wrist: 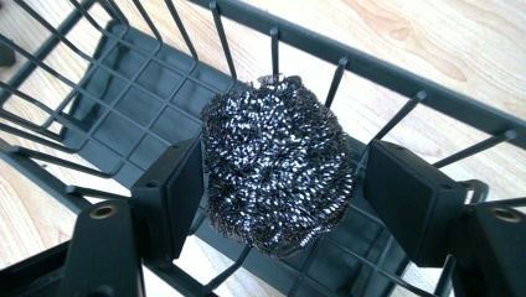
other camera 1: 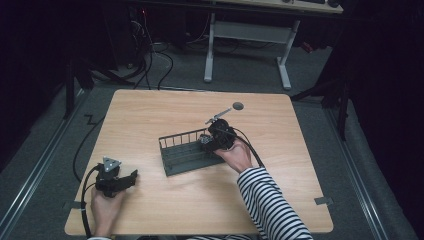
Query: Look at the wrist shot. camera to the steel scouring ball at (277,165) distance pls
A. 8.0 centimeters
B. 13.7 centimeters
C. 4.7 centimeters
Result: A
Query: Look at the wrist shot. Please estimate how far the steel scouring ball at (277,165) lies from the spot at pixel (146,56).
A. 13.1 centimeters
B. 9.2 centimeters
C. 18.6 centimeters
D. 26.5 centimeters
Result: A
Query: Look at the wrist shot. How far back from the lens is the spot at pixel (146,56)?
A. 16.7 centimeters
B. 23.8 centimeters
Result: A
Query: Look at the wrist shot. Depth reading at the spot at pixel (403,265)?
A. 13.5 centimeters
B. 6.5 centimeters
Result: A
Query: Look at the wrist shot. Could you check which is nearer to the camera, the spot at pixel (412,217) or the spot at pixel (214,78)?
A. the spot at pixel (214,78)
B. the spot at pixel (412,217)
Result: B
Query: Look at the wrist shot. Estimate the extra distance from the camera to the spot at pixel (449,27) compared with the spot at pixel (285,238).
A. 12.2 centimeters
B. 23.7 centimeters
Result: A
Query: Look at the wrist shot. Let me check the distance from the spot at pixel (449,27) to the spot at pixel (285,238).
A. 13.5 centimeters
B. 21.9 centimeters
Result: B
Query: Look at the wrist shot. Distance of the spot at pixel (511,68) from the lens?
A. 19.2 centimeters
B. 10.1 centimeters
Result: A
